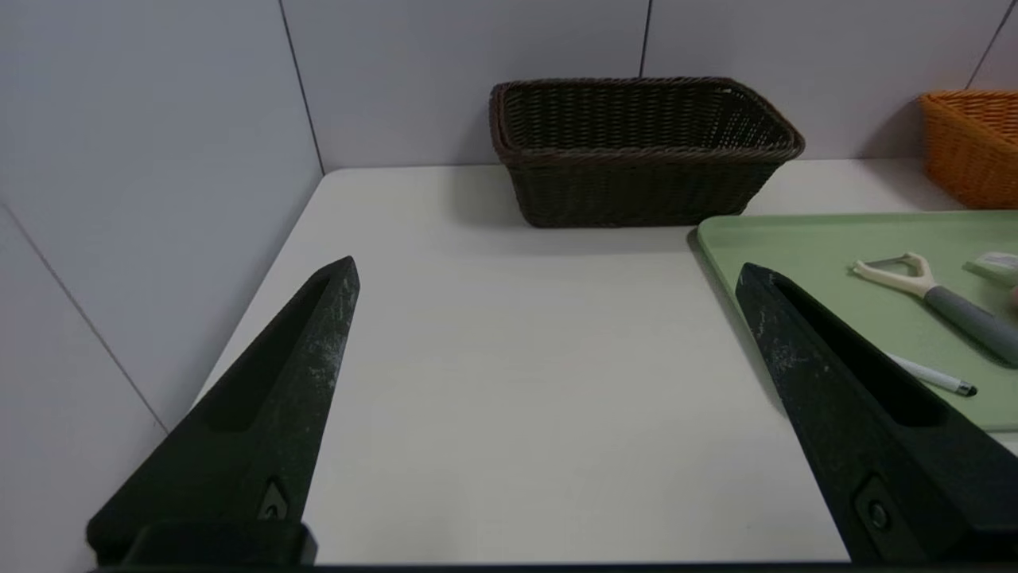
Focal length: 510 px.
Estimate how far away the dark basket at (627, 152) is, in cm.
45.8
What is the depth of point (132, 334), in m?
0.331
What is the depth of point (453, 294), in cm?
46.5
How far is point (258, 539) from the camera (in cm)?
5.9
